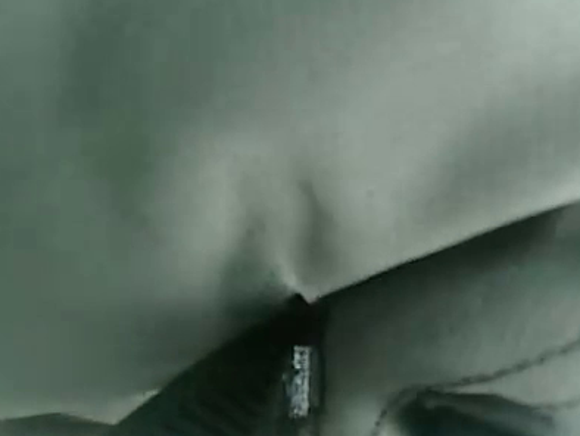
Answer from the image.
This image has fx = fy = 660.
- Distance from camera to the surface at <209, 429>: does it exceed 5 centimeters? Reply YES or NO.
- YES
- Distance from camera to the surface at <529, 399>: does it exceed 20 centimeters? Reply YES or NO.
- NO
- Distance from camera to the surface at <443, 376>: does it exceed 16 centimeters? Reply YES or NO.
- NO
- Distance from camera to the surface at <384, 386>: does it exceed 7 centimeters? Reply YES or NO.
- YES
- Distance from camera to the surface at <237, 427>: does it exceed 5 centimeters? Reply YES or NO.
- YES
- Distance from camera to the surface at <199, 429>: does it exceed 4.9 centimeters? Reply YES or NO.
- YES
